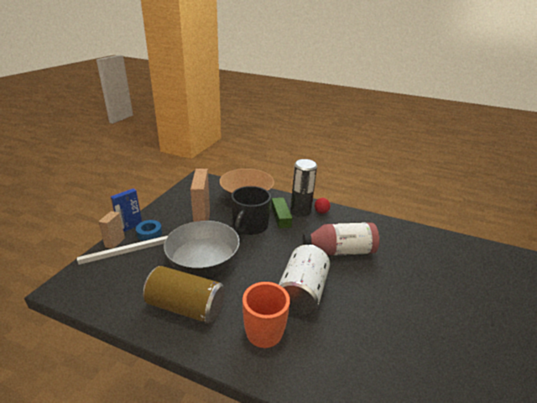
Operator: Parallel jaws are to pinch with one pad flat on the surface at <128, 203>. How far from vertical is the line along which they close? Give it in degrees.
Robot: about 90°
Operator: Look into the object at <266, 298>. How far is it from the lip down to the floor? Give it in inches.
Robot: about 2.9 in
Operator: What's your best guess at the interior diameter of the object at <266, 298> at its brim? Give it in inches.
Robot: about 2.4 in
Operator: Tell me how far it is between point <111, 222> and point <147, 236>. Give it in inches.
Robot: about 3.1 in
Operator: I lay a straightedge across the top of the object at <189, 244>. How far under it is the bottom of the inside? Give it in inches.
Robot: about 1.5 in
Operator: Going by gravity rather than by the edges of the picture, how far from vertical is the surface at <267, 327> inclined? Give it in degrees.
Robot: about 1°
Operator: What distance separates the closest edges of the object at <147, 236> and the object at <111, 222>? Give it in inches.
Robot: about 1.0 in
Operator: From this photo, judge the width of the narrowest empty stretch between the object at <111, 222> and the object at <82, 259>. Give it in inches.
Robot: about 0.5 in
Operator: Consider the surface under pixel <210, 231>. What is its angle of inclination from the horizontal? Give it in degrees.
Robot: about 72°
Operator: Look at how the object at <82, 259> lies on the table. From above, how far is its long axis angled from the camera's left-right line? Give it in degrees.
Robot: about 26°
